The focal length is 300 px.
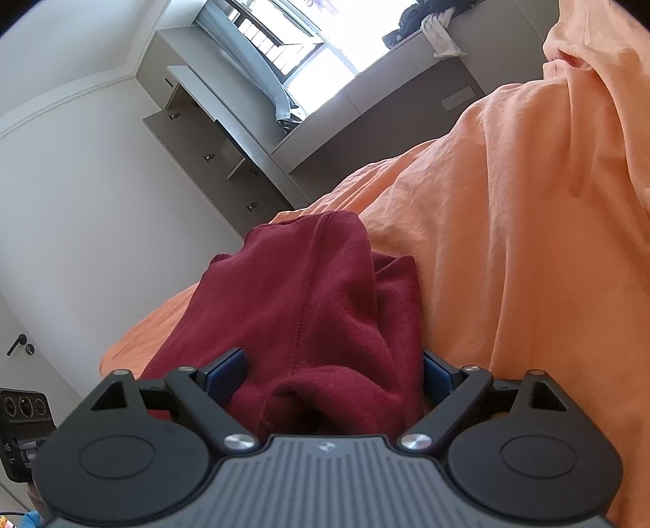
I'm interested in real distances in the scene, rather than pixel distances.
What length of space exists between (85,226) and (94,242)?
13.8 centimetres

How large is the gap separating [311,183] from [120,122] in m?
1.643

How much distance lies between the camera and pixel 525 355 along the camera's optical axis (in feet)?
0.344

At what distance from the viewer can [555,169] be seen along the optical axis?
0.461 feet

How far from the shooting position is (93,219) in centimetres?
148.4

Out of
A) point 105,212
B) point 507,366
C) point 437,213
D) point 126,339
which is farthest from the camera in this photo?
point 105,212

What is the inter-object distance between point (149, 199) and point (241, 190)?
0.770 meters

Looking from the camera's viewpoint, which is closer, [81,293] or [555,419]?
[555,419]

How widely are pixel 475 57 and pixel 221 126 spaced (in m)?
1.556

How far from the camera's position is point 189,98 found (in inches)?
79.64

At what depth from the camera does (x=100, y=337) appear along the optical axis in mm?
1382

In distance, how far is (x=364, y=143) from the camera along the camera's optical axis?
2.029m

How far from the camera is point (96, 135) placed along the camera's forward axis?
1.541 meters

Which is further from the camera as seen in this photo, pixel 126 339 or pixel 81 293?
pixel 81 293

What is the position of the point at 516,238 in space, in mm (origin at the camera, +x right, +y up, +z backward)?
(96, 24, -133)

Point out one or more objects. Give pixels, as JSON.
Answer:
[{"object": "garment", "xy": [309, 305]}, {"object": "wall cabinet", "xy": [211, 134]}]

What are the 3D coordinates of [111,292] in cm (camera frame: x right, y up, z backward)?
(-133.2, -4.8, -150.0)

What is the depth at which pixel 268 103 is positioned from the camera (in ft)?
6.654
